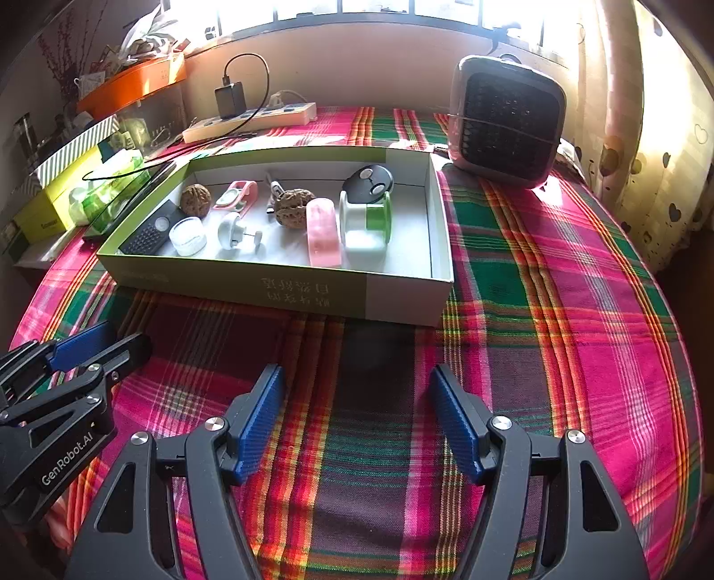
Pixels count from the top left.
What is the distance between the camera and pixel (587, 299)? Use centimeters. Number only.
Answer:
14.8
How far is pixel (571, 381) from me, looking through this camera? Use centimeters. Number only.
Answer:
11.4
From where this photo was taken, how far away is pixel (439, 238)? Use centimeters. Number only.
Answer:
14.6
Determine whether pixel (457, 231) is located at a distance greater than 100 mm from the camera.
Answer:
Yes.
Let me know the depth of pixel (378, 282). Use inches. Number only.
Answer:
4.6
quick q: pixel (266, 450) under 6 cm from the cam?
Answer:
No.
